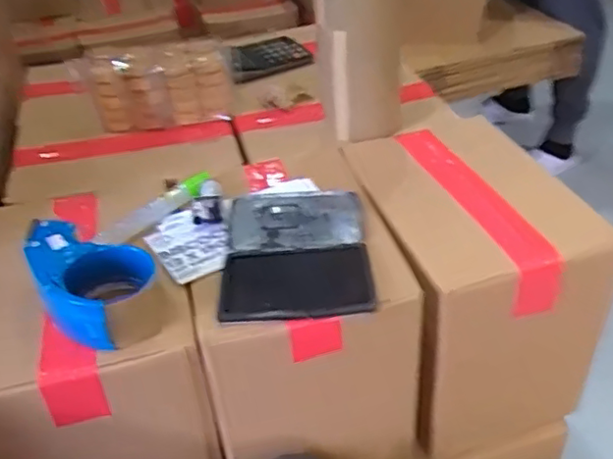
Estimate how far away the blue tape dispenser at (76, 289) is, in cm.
56.6
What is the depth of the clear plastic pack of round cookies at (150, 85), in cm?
83.8
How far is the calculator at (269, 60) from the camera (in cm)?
97.2
